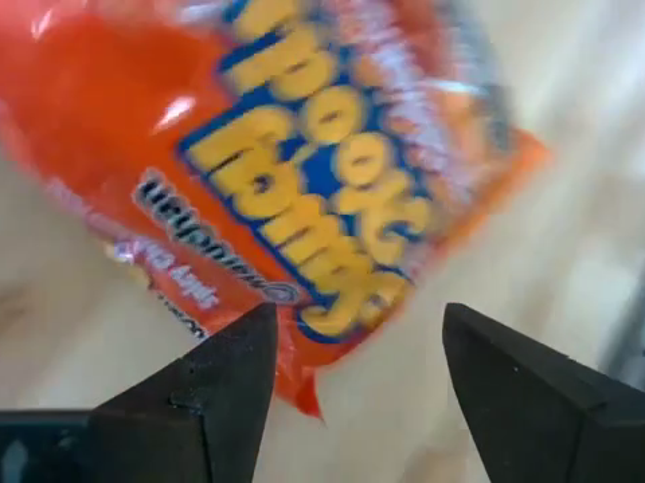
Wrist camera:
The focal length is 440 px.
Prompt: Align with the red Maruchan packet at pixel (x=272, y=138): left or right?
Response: For the red Maruchan packet at pixel (x=272, y=138), it's left.

